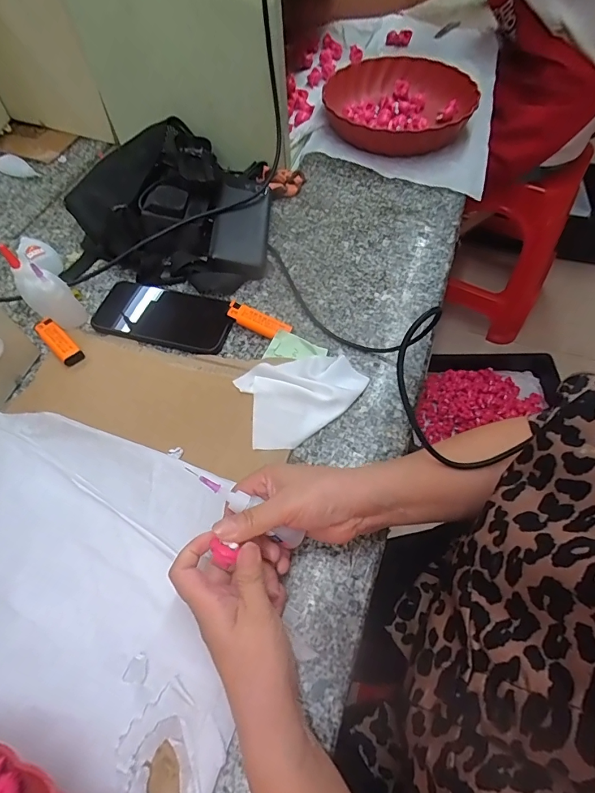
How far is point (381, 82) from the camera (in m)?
0.71
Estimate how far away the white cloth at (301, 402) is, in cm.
44.4
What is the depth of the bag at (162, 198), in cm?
58.0
